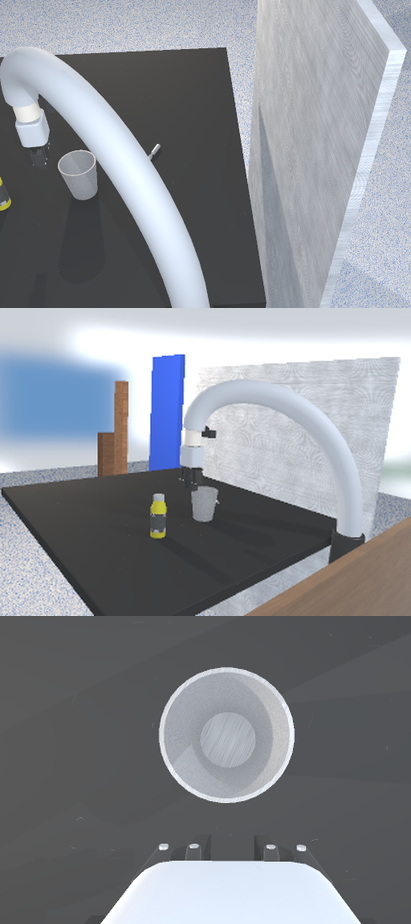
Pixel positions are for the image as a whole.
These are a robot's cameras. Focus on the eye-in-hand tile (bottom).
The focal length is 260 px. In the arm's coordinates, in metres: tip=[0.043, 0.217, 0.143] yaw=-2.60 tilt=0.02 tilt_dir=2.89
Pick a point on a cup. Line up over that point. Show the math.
Cup: pixel (226, 735)
Spot straight below the gripper: (231, 809)
Offset right in the image ≈ -0.005 m
Offset up in the image ≈ 0.074 m
Image right, in the arm's axes = (cos(yaw), sin(yaw)) = (cos(-2.60), sin(-2.60)) = (-0.857, -0.516)
Image up, in the arm's axes = (-sin(yaw), cos(yaw)) = (0.516, -0.857)
Move = offset right * image right + offset up * image up = -0.005 * (-0.857, -0.516) + 0.074 * (0.516, -0.857) = (0.042, -0.061) m
New position = tip + move = (0.043, 0.217) + (0.042, -0.061) = (0.085, 0.156) m
Length of the move = sqrt(0.042^2 + (-0.061)^2) = 0.074 m
Lined up before the move (within 0.02 m)? 0.074 >= 0.02, so no
